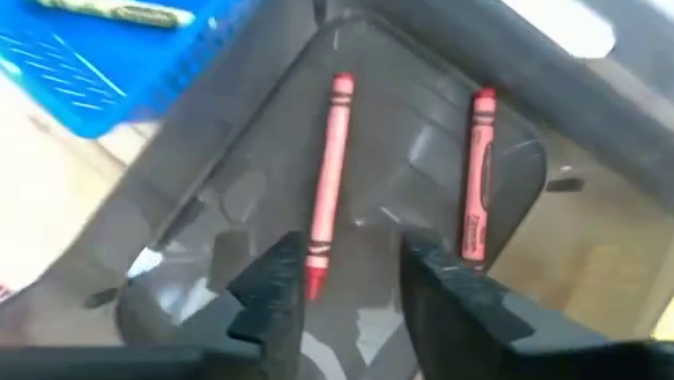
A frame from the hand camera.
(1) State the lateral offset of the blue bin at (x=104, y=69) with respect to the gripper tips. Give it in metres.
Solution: Roughly 0.104 metres to the left.
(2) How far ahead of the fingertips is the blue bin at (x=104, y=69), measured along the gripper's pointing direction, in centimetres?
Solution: I'd say 9.8 centimetres.
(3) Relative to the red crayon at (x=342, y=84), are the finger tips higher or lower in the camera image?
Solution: The finger tips are lower in the camera image.
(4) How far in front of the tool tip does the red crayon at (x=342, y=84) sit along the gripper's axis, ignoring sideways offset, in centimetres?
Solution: Roughly 9.6 centimetres ahead of the tips.
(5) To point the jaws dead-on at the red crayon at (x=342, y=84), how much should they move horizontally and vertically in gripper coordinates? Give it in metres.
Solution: The gripper should go 0.002 metres to the left and 0.028 metres up.
